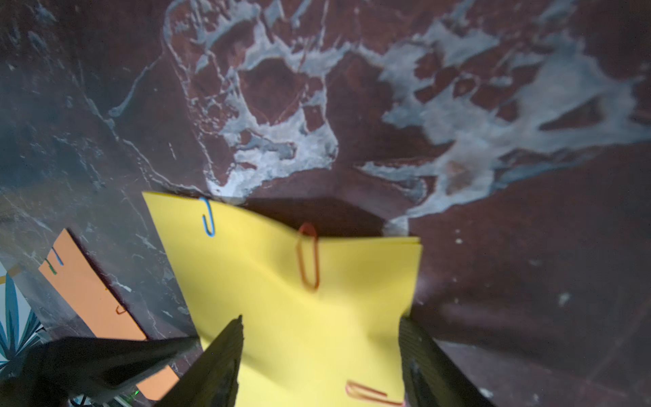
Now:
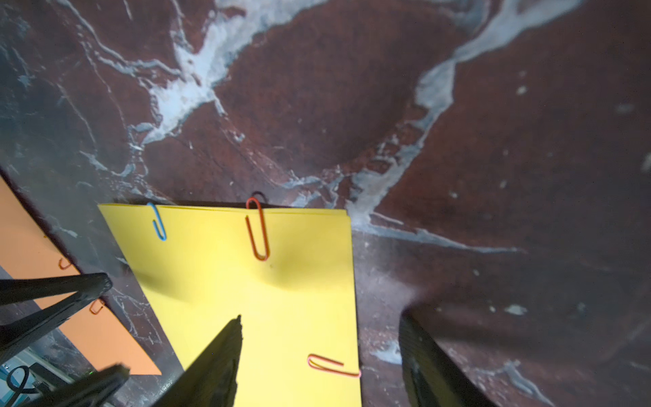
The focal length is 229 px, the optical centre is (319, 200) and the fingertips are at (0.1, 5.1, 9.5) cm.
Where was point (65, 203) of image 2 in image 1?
[123, 266]
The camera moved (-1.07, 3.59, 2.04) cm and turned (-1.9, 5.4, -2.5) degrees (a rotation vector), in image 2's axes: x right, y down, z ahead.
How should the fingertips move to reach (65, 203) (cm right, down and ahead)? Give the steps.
Same point in image 1: (123, 266)
Lens distortion: small, but non-square pixels can throw off triangulation
Depth by eye ≈ 15.4 cm
Right of the camera = (x - centre x) * depth / focal length = (65 - 319) * 15.4 / 229 = -17.1 cm
Down from the camera = (y - centre y) * depth / focal length = (203 - 200) * 15.4 / 229 = 0.2 cm
From the fingertips = (right, down, depth) - fingertips = (-17.1, 0.2, 15.4) - (0.1, 5.1, 9.5) = (-17.2, -4.9, 5.9) cm
Is that point where the fingertips would close? no
